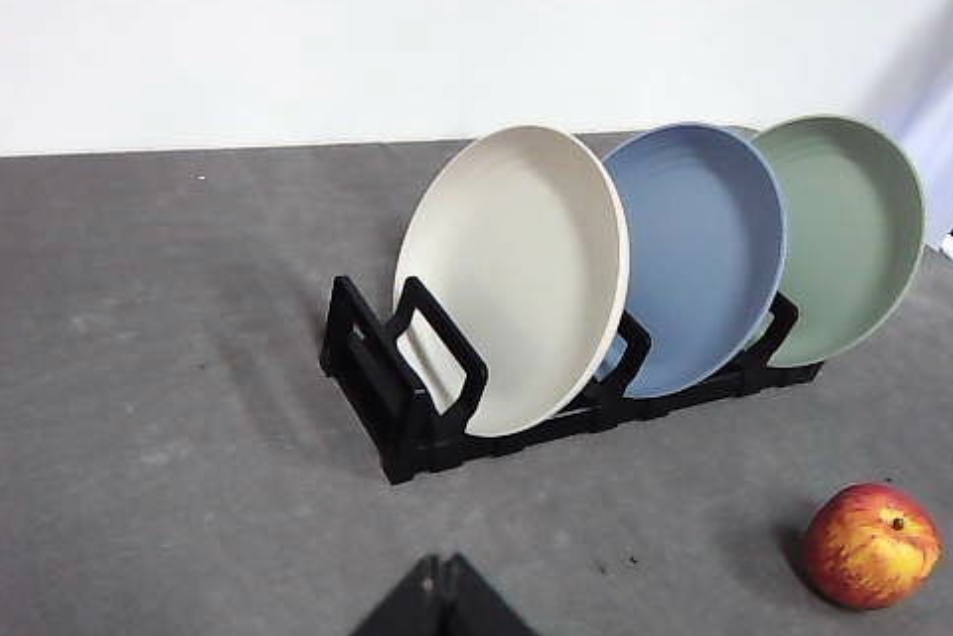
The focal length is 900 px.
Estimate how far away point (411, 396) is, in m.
0.526
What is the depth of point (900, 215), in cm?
67.5
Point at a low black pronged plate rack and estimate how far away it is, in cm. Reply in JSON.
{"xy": [409, 404], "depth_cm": 53.0}
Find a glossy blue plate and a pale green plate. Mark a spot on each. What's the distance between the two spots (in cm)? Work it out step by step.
Glossy blue plate: at (697, 255), depth ≈ 65.0 cm
Pale green plate: at (842, 233), depth ≈ 70.8 cm
Offset in the image plane ≈ 13.2 cm
Depth offset = 70.8 − 65.0 = 5.8 cm
Distance = √(offset in the image plane² + depth offset²) = √(13.2² + 5.8²) = 14.4 cm
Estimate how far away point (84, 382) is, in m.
0.579
